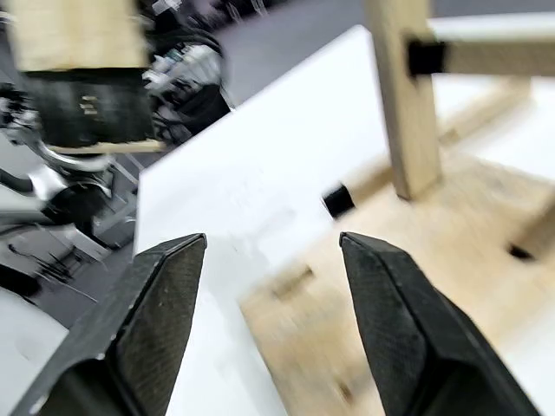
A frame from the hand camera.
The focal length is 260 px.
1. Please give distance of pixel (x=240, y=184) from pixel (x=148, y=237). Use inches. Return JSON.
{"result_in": 7.5}
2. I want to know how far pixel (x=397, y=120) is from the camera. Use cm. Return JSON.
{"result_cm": 19.3}
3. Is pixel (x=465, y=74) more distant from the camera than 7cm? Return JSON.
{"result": true}
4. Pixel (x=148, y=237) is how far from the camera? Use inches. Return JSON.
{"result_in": 18.4}
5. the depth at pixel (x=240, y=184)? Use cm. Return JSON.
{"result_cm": 43.9}
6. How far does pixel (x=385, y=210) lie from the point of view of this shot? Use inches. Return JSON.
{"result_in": 9.2}
